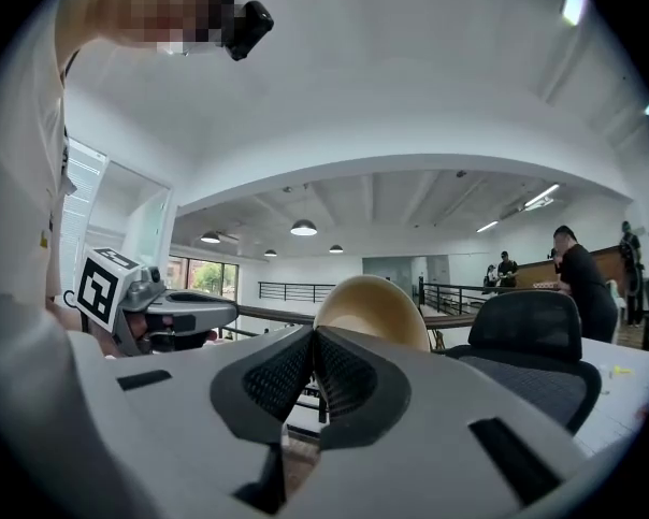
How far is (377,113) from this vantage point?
1.14 meters

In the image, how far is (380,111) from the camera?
113.4 cm

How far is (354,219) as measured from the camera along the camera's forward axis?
6.61m

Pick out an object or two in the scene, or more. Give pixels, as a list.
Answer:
- tan bowl (372,305)

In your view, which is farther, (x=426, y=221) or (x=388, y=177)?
(x=426, y=221)

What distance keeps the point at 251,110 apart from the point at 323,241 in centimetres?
631.2

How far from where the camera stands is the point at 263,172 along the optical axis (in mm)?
1370

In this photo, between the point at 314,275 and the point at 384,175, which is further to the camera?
the point at 314,275

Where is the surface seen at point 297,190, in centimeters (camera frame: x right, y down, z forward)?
(-75.8, -192.4, 429.4)

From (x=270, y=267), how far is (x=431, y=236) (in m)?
7.98

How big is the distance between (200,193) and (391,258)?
7399 millimetres

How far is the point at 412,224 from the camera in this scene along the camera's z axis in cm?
684.1

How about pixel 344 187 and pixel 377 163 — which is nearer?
pixel 377 163

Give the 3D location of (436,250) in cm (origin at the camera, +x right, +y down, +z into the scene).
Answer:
(505.0, -33.3, 660.6)

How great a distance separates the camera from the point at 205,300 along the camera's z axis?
0.602 feet

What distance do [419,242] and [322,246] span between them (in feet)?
14.64

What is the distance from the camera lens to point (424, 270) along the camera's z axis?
700.1 cm

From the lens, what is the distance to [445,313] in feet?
15.29
